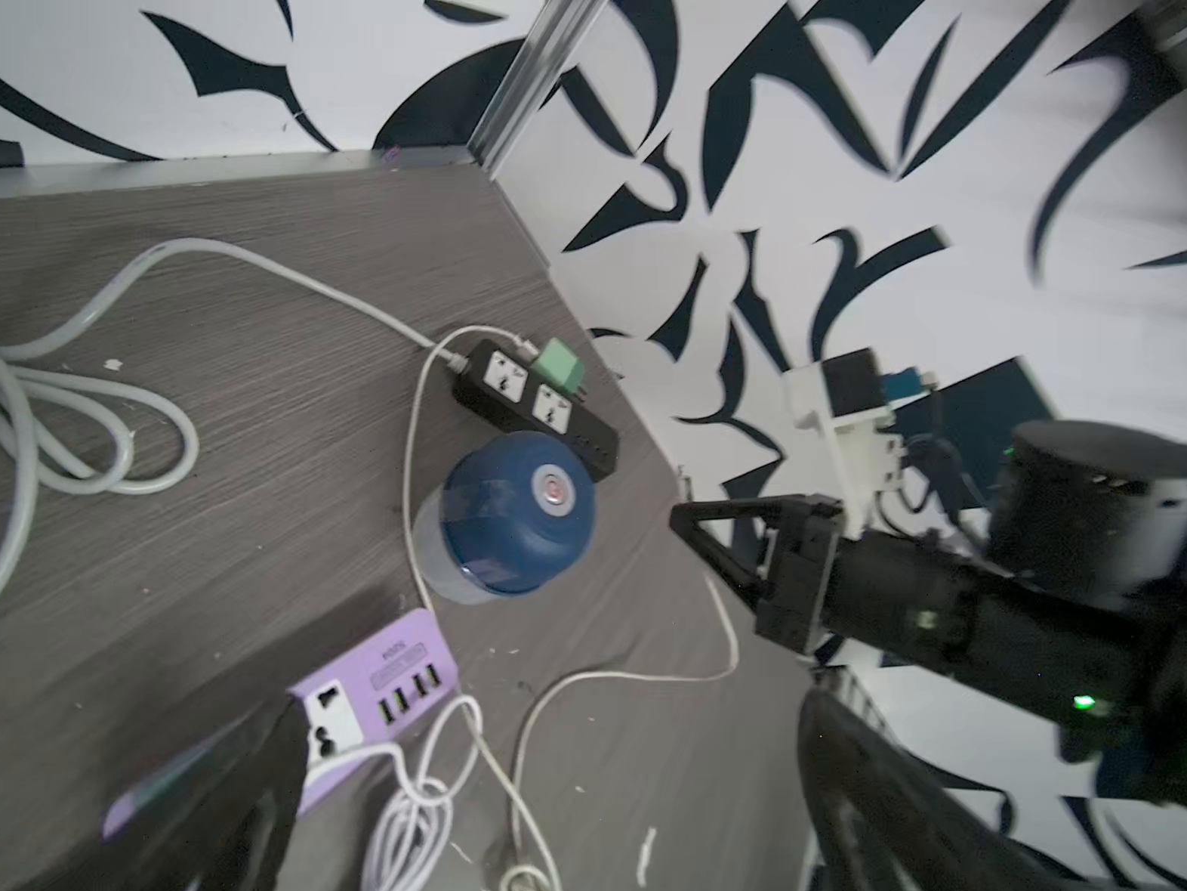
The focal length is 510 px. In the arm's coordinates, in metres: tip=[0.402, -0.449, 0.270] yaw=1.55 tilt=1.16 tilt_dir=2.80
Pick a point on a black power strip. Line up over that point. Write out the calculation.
Black power strip: pixel (504, 391)
Where the gripper would land: (264, 769)
Offset right in the picture: about 0.110 m
Offset up in the picture: about 0.252 m
Picture right, in the arm's axes = (cos(yaw), sin(yaw)) = (cos(1.55), sin(1.55)) = (0.021, 1.000)
Picture up, in the arm's axes = (-sin(yaw), cos(yaw)) = (-1.000, 0.021)
Move = offset right * picture right + offset up * picture up = 0.110 * (0.021, 1.000) + 0.252 * (-1.000, 0.021) = (-0.250, 0.115) m
Target = tip + move = (0.402, -0.449) + (-0.250, 0.115) = (0.152, -0.334) m
Length of the move = sqrt((-0.250)^2 + 0.115^2) = 0.275 m
Already lined up (within 0.02 m)? 0.275 >= 0.02, so no
